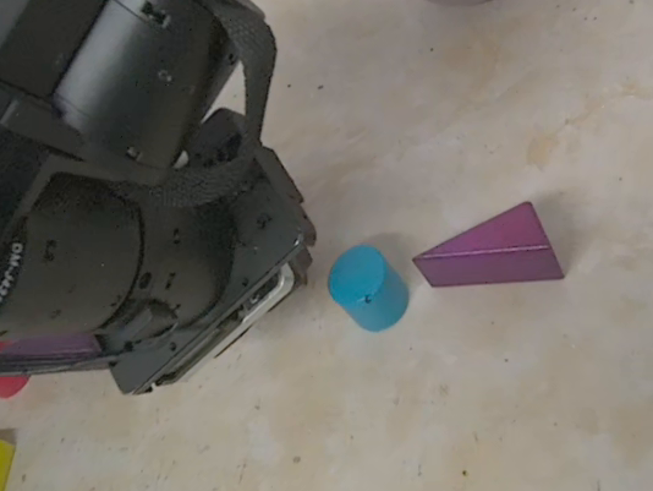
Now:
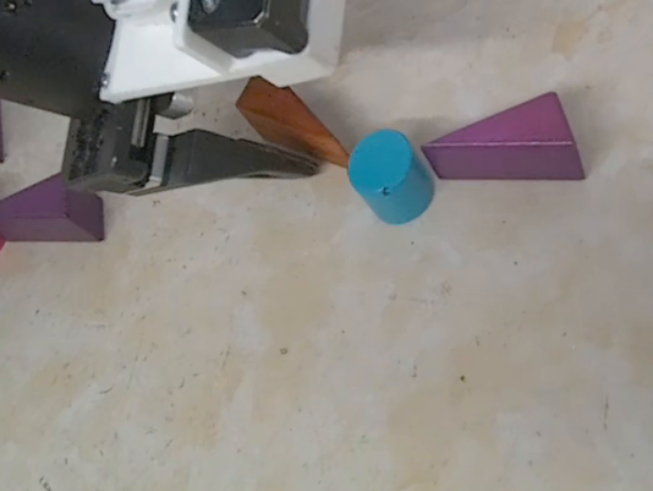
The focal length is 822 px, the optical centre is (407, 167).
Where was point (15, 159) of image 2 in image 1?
hidden
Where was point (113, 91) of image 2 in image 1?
moved
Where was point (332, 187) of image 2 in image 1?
[334, 302]
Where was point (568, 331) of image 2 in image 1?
[558, 421]
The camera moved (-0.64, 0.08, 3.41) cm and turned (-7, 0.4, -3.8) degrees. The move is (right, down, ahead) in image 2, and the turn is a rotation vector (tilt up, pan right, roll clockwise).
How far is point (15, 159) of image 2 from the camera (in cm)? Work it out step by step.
Match in image 1: hidden, so can't triangulate
Depth ≈ 45.7 cm
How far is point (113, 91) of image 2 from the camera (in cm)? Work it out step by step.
Match in image 1: it moved, so can't triangulate
Depth ≈ 29.0 cm
